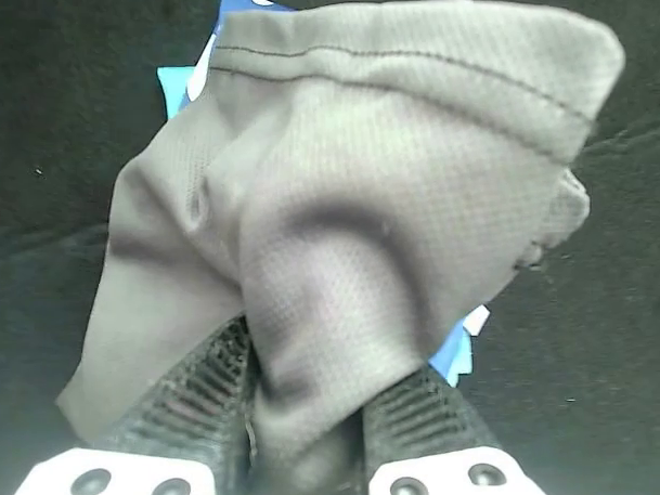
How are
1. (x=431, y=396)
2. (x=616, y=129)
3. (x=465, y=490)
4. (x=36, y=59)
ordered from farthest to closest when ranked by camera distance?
(x=616, y=129)
(x=36, y=59)
(x=431, y=396)
(x=465, y=490)

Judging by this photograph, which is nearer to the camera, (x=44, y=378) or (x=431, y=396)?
(x=431, y=396)

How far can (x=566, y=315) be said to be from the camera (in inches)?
11.71

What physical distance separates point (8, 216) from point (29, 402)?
0.302 ft

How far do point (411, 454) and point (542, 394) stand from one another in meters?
0.252

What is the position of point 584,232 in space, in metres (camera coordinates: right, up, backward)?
(0.150, 0.009, -0.294)

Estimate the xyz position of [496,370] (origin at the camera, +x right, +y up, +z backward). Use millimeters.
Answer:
(98, -73, -293)

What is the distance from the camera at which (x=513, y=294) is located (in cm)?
29.0

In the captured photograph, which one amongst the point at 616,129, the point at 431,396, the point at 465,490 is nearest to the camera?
the point at 465,490

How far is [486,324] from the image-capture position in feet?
0.948

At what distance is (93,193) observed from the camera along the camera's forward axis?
0.784 feet

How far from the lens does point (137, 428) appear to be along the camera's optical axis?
0.086 meters

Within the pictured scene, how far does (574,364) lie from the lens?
302 millimetres

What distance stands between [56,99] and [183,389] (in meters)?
0.197

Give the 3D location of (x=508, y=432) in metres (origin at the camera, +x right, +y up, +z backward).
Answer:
(0.107, -0.111, -0.299)

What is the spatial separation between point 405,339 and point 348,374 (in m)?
0.014

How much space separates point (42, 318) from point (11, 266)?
1.14 inches

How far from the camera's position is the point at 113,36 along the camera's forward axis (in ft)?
0.768

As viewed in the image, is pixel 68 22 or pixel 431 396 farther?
pixel 68 22

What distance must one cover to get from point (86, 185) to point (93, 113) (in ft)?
0.116

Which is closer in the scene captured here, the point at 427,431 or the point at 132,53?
the point at 427,431

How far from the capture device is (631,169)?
0.965 ft

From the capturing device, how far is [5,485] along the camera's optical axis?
0.243 m
